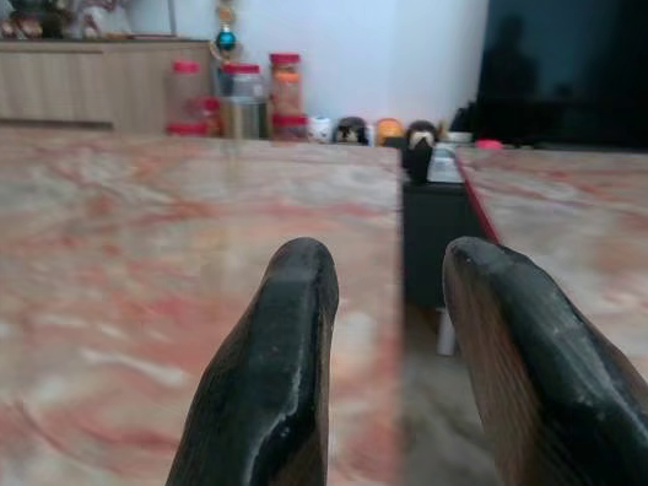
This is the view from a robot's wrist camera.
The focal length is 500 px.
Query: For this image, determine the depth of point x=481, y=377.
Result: Approximately 0.082 metres
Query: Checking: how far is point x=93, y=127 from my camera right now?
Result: Approximately 1.122 metres
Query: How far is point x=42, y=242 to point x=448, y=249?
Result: Approximately 0.459 metres
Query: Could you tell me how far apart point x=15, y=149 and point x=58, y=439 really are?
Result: Approximately 0.760 metres
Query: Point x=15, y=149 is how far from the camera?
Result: Approximately 0.839 metres
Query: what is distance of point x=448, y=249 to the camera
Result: Approximately 0.102 metres
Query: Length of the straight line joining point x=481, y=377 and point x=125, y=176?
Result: Approximately 0.678 metres
